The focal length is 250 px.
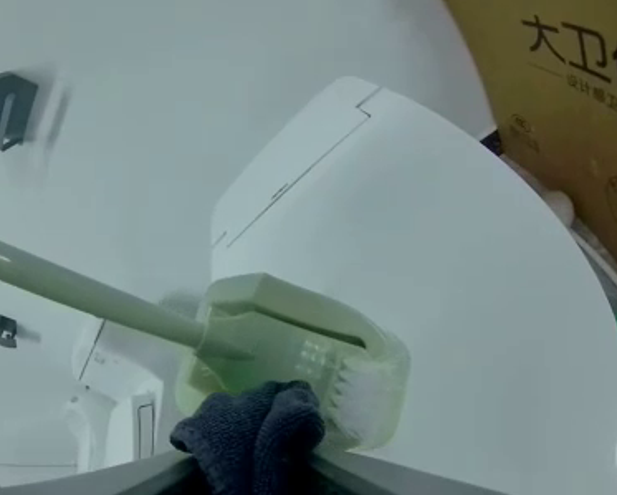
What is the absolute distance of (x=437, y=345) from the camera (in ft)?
0.533

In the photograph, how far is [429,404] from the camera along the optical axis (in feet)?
0.466

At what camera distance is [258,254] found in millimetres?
361

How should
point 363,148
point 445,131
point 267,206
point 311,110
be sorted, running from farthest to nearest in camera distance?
point 311,110
point 267,206
point 363,148
point 445,131

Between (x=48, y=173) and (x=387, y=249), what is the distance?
83.2 cm

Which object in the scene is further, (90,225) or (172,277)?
(172,277)

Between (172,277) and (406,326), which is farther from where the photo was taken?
(172,277)

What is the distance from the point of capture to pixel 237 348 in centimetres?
12.1

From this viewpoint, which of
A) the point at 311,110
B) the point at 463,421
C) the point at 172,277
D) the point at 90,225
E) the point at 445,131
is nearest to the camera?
the point at 463,421

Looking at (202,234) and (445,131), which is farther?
(202,234)

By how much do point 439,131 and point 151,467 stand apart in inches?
13.41

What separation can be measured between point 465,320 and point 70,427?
2227mm

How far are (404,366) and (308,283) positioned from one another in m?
0.137

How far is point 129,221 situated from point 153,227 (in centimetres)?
7.5

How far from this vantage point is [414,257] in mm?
210

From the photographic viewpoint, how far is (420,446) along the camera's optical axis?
0.128 meters

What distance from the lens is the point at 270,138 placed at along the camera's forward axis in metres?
0.629

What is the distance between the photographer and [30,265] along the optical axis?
0.196ft

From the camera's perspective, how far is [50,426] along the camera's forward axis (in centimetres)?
90.8

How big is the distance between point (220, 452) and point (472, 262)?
0.656 ft

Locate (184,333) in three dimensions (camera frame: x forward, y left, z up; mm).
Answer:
(102, 58, -39)

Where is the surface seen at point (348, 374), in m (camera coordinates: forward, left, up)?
(0.119, -0.023, -0.064)

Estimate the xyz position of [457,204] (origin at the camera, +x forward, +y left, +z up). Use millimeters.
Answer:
(208, -124, 40)
